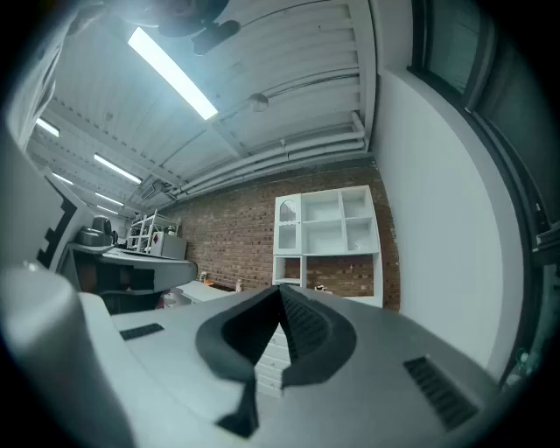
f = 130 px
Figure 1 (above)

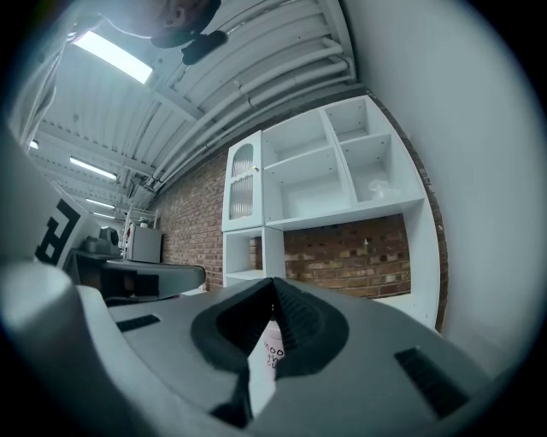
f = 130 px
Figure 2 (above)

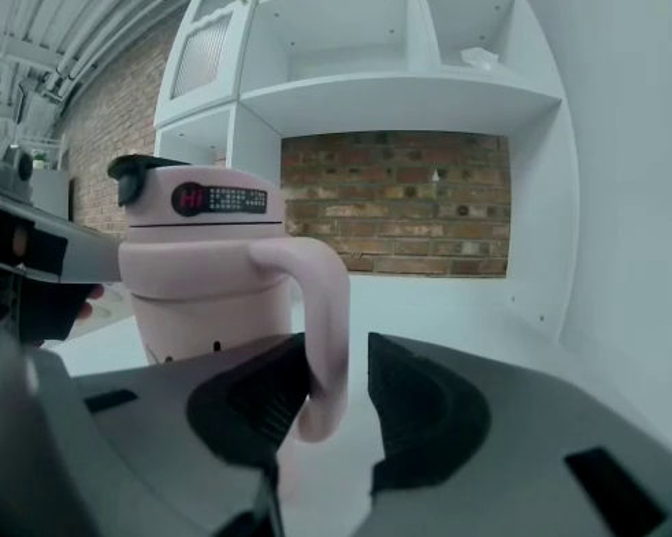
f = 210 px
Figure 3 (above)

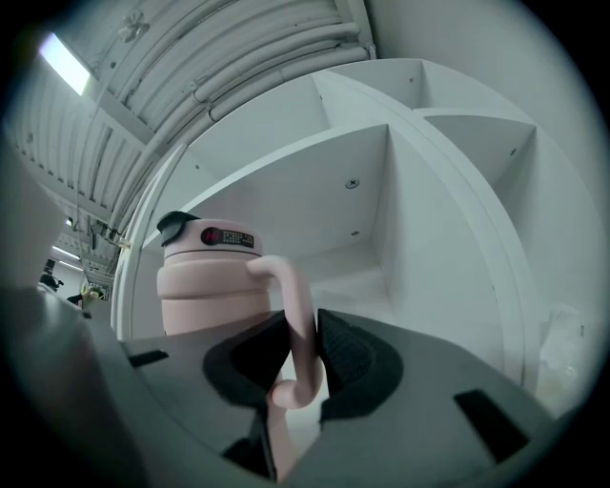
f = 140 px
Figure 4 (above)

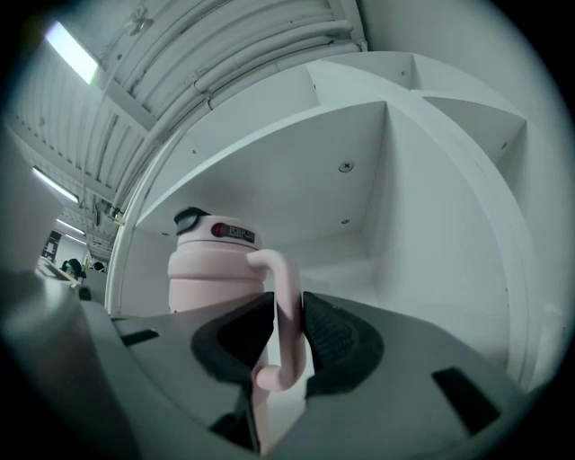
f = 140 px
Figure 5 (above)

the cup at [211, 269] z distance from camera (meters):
0.1
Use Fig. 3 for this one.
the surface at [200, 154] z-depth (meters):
0.5
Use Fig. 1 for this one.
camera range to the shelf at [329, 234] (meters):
1.4
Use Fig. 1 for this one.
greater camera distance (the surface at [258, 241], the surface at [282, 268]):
surface at [258, 241]
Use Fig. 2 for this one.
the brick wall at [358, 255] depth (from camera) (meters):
0.6
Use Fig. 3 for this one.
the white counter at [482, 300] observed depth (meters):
0.5
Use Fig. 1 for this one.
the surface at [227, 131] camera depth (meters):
1.6
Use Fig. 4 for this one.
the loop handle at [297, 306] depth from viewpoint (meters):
0.1
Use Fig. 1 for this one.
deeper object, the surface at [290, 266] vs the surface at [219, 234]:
surface at [219, 234]
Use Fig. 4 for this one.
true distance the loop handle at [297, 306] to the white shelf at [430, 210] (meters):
0.1
